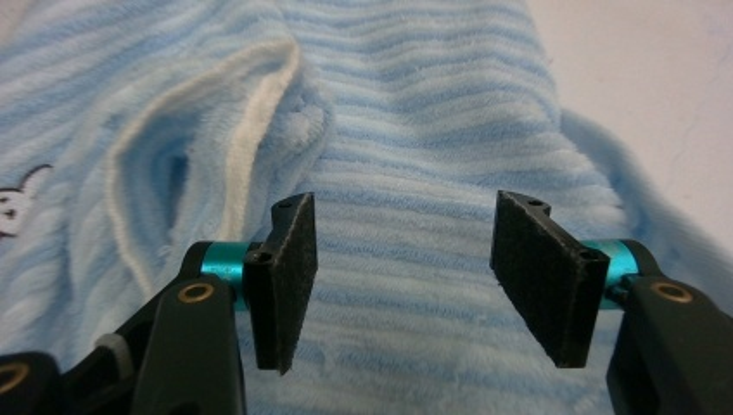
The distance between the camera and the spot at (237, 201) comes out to 4.3in.
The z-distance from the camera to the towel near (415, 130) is 5.8in.
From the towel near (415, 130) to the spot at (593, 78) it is 4.0in.
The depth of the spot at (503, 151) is 5.5in.
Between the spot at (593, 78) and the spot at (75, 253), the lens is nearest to the spot at (75, 253).
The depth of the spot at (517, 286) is 3.4in.
